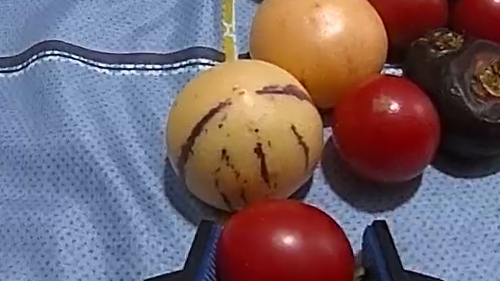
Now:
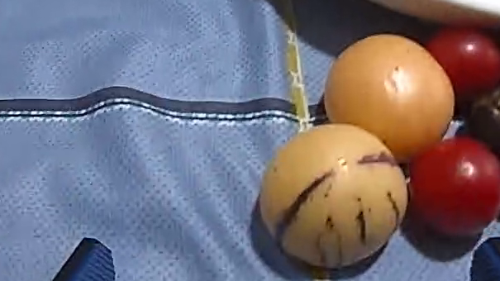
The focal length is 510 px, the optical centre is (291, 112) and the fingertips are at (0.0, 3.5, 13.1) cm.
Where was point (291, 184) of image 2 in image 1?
[187, 117]
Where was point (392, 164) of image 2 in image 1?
[300, 98]
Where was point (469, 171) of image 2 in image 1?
[390, 107]
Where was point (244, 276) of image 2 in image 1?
[150, 220]
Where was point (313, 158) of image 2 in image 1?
[212, 89]
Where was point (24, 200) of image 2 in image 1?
out of view
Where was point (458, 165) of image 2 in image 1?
[376, 100]
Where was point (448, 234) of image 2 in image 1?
[370, 178]
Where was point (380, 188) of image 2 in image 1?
[282, 121]
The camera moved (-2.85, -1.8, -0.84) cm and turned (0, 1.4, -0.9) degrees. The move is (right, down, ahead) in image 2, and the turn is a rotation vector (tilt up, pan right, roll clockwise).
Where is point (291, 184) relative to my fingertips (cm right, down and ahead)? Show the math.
Same point in image 1: (187, 117)
Lens distortion: small
With the camera's turn undone = (187, 117) rotated by (0, -1.4, 0.9) degrees = (174, 115)
Parallax in x = 174 - 291 = -117 px
Pixels from centre = 174 - 291 = -117 px
Depth = (focal length · move right - pixels from centre · move ahead) / parallax = (510 · (-2.85) - (-117) · (-0.84)) / (-117) = (-1453.5 - 98.28) / (-117) = -1551.78 / (-117) = 13.3 cm
Right of the camera = (x - centre x) · depth / focal length = (291 - 291) · 13.3 / 510 = 0.0 cm
Down from the camera = (y - centre y) · depth / focal length = (184 - 112) · 13.3 / 510 = 1.9 cm
Offset = (right, down, depth) - fingertips = (0.0, 1.9, 13.3) - (0.0, 3.5, 13.1) = (0.0, -1.6, 0.2) cm
Between the fingers? maybe
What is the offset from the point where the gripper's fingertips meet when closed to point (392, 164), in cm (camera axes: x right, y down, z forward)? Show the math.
Same point in image 1: (300, 98)
Lens distortion: small
With the camera's turn undone = (300, 98) rotated by (0, -1.4, 0.9) degrees = (288, 98)
Parallax in x = 288 - 392 = -104 px
Pixels from centre = 288 - 291 = -3 px
Depth = (focal length · move right - pixels from centre · move ahead) / parallax = (510 · (-2.85) - (-3) · (-0.84)) / (-104) = (-1453.5 - 2.52) / (-104) = -1456.02 / (-104) = 14.0 cm
Right of the camera = (x - centre x) · depth / focal length = (392 - 291) · 14.0 / 510 = 2.8 cm
Down from the camera = (y - centre y) · depth / focal length = (164 - 112) · 14.0 / 510 = 1.4 cm
Offset = (right, down, depth) - fingertips = (2.8, 1.4, 14.0) - (0.0, 3.5, 13.1) = (2.8, -2.1, 0.9) cm
Between the fingers? maybe
